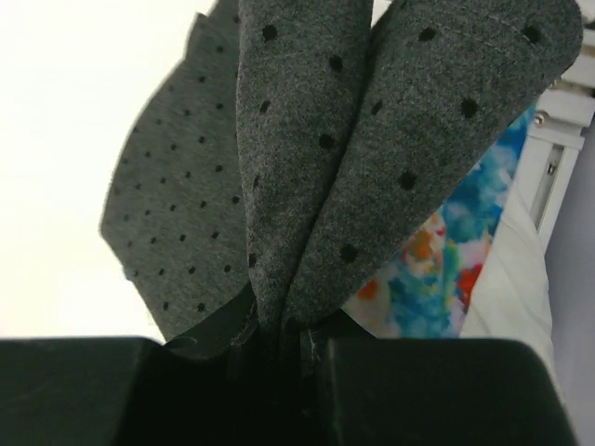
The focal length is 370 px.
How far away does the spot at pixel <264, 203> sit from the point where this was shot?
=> 101 mm
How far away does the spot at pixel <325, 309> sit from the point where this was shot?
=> 91 mm
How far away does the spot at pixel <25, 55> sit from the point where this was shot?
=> 325 mm
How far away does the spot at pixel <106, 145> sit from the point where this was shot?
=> 312 mm
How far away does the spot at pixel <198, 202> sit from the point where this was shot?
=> 193 mm
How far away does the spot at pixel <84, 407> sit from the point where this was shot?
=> 30 mm
